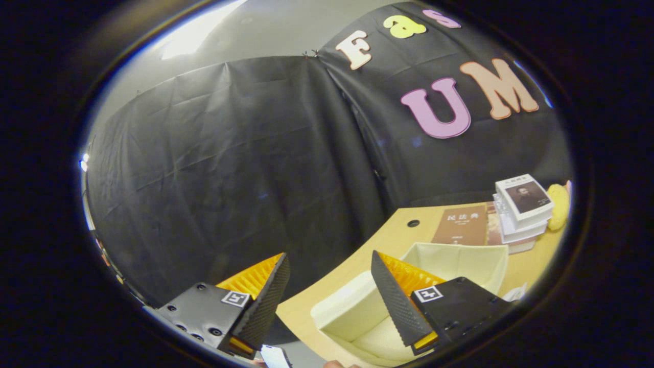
Q: Which one's nearer, the point at 420,77 or the cream storage box at 460,260?
A: the cream storage box at 460,260
Q: From where the camera stands, is the point at 418,217 or the point at 329,132 closer?
A: the point at 418,217
Q: Which of the two, the point at 226,171 or the point at 386,69, is further from the camera?
A: the point at 386,69
Q: What's the camera's distance to the point at 335,112?
A: about 37.3 inches
Q: How far off is the point at 383,164 from whoever took this picture?
A: about 40.5 inches
Q: So how far is the point at 386,69 from the cream storage box at 460,260?
A: about 44.1 inches
